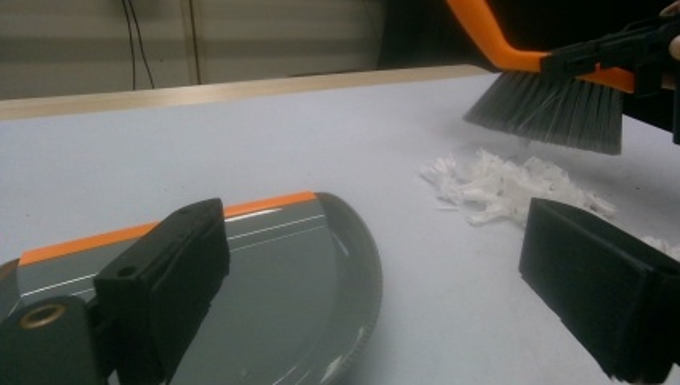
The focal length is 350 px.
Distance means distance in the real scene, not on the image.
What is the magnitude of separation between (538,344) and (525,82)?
0.25 m

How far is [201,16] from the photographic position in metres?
1.29

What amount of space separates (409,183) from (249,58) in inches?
54.66

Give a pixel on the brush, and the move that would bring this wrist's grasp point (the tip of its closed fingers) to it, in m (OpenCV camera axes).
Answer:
[554,109], offset (0.190, -0.085, 0.209)

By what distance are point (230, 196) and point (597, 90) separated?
1.110 ft

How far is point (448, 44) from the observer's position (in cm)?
138.7

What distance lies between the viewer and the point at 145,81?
124.4cm

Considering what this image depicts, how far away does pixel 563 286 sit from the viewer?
0.08 m

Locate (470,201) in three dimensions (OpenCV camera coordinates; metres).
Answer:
(0.110, 0.007, 0.294)

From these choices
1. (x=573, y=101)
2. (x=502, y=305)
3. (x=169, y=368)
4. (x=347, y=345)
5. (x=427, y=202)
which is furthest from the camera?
(x=573, y=101)

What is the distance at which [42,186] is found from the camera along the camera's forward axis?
0.782 feet

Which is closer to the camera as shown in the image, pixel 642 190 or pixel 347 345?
pixel 347 345

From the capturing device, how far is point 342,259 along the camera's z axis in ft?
0.73

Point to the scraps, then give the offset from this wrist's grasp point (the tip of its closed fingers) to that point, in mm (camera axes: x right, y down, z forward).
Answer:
[505, 182], offset (145, -17, 210)

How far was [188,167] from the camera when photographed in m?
0.28

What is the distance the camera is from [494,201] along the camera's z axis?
299mm

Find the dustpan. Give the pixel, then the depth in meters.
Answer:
(281, 265), 0.211 meters

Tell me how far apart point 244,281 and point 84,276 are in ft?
0.27

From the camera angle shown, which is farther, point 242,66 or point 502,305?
point 242,66

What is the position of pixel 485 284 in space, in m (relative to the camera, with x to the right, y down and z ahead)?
(0.093, 0.059, 0.222)
